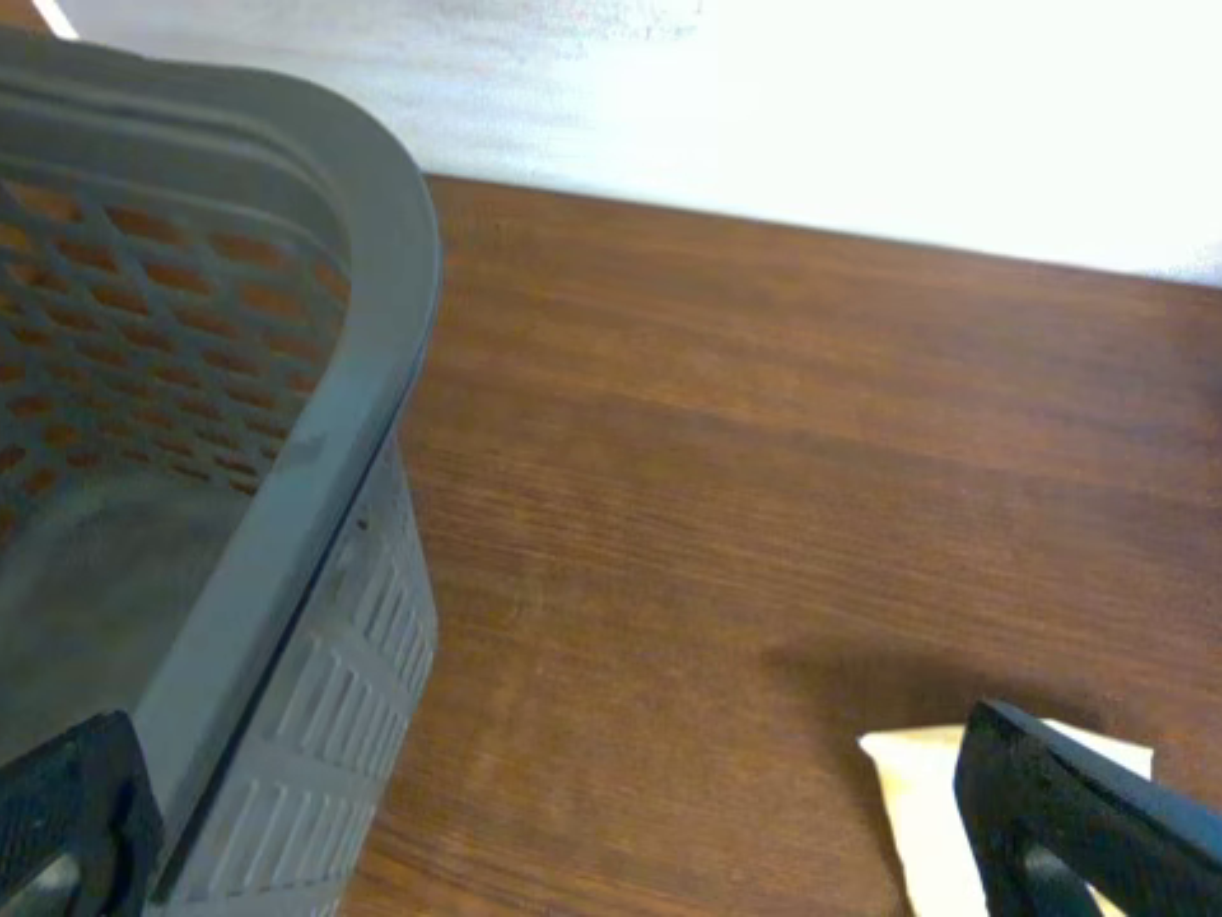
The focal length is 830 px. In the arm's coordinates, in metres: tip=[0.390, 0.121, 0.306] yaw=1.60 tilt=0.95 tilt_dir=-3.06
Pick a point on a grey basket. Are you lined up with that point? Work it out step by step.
Grey basket: at (87, 245)
Spot straight below the gripper: (604, 866)
Offset right in the picture ~ -0.169 m
Offset up in the picture ~ 0.180 m
Picture right, in the arm's axes = (cos(yaw), sin(yaw)) = (cos(1.60), sin(1.60)) = (-0.029, 1.000)
Picture up, in the arm's axes = (-sin(yaw), cos(yaw)) = (-1.000, -0.029)
Move = offset right * picture right + offset up * picture up = -0.169 * (-0.029, 1.000) + 0.180 * (-1.000, -0.029) = (-0.175, -0.174) m
Goal = tip + move = (0.390, 0.121) + (-0.175, -0.174) = (0.215, -0.053) m
Length of the move = sqrt((-0.175)**2 + (-0.174)**2) = 0.247 m
Lined up (within 0.02 m)? 0.247 >= 0.02, so no
